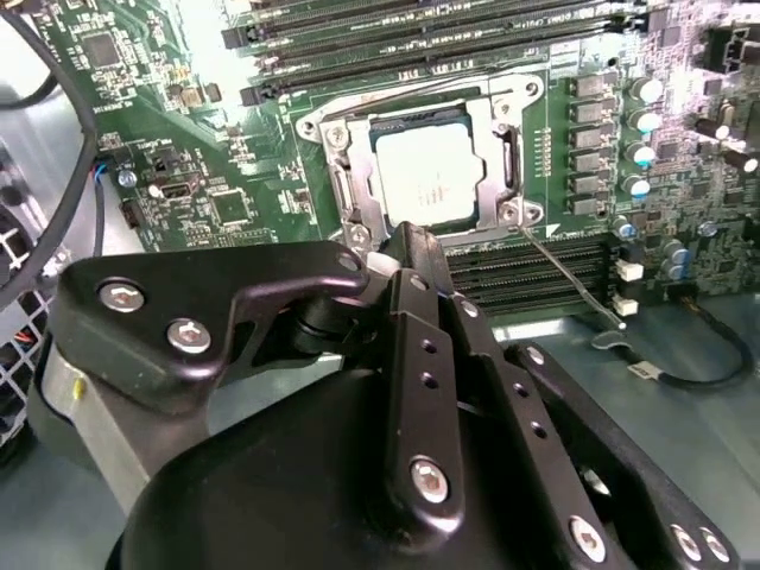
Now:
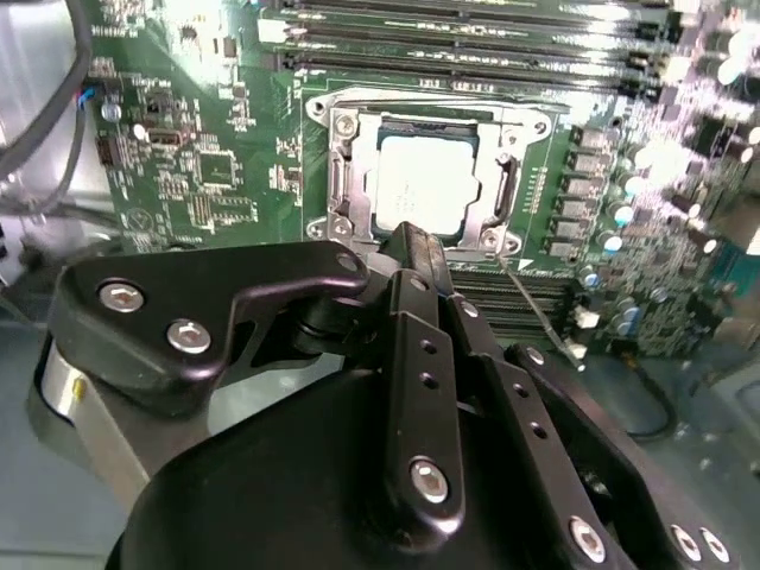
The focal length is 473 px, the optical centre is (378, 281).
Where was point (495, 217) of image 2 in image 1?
[509, 190]
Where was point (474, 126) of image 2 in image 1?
[462, 105]
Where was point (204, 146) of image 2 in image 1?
[215, 189]
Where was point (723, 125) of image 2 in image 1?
[732, 32]
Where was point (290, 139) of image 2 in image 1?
[290, 163]
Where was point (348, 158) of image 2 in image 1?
[348, 167]
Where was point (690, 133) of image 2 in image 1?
[699, 51]
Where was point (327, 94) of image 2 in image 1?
[313, 112]
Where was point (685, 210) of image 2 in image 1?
[713, 134]
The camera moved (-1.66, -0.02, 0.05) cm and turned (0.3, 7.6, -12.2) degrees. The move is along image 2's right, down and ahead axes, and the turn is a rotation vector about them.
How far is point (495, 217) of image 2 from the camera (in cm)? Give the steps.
Same point in image 1: (509, 190)
Lens distortion: small
Corrected for the turn = (509, 190) rotated by (-0.3, -7.6, 12.2) degrees = (459, 217)
Shift in x = 459 − 495 = -36 px
Pixels from centre = 459 − 378 = 81 px
Depth = (focal length × move right − pixels from centre × move ahead) / shift = (473 × (-1.66) − 81 × 0.05) / (-36) = (-785.18 − 4.05) / (-36) = -789.23 / (-36) = 21.9 cm
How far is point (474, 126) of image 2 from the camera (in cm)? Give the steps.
Same point in image 1: (462, 105)
Lens distortion: small
Corrected for the turn = (462, 105) rotated by (-0.3, -7.6, 12.2) degrees = (433, 126)
Shift in x = 433 − 474 = -41 px
Pixels from centre = 433 − 378 = 55 px
Depth = (focal length × move right − pixels from centre × move ahead) / shift = (473 × (-1.66) − 55 × 0.05) / (-41) = (-785.18 − 2.75) / (-41) = -787.93 / (-41) = 19.2 cm
